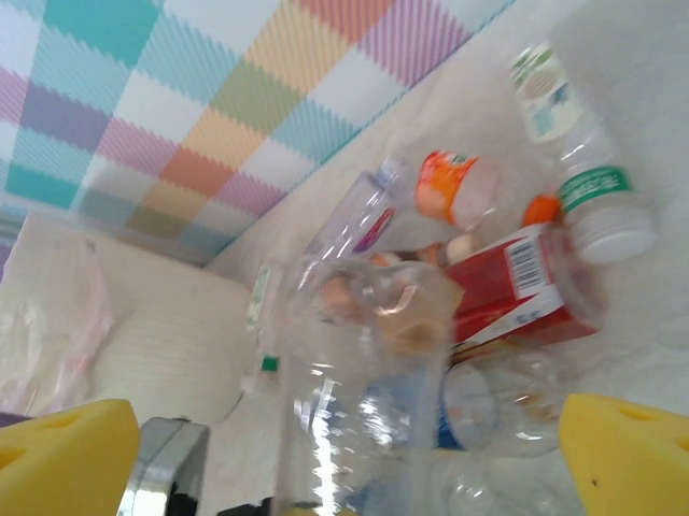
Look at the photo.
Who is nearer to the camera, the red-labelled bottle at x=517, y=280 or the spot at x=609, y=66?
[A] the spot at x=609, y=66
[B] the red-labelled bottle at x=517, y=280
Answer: [B] the red-labelled bottle at x=517, y=280
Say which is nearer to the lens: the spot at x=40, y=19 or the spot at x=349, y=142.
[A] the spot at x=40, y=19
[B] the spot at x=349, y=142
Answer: [A] the spot at x=40, y=19
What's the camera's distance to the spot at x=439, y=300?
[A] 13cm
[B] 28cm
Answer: [B] 28cm
